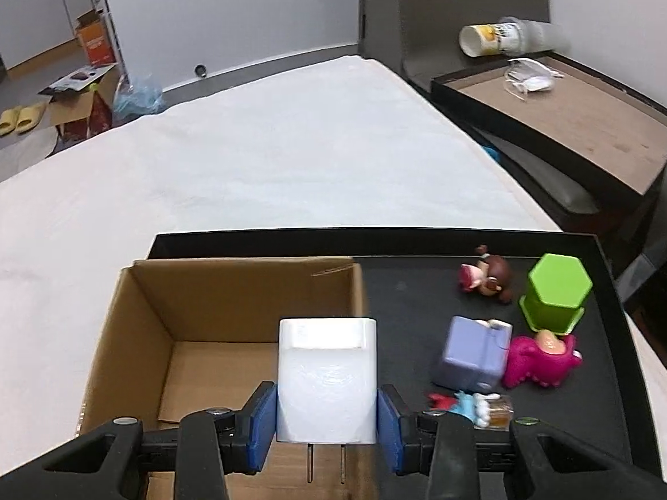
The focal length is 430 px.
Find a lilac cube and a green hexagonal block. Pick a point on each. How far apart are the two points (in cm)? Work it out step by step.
Lilac cube: at (474, 360), depth: about 27.7 cm
Green hexagonal block: at (560, 287), depth: about 29.5 cm
Offset in the image plane: about 9.3 cm
Depth offset = 29.5 - 27.7 = 1.8 cm
Total distance = sqrt(offset in the image plane^2 + depth offset^2) = sqrt(9.3^2 + 1.8^2) = 9.5 cm
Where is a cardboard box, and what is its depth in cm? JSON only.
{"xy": [190, 331], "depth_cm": 31.3}
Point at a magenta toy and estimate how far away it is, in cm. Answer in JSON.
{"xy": [543, 360], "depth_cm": 28.8}
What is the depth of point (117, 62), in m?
1.28
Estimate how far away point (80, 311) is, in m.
0.36
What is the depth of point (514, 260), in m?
0.37
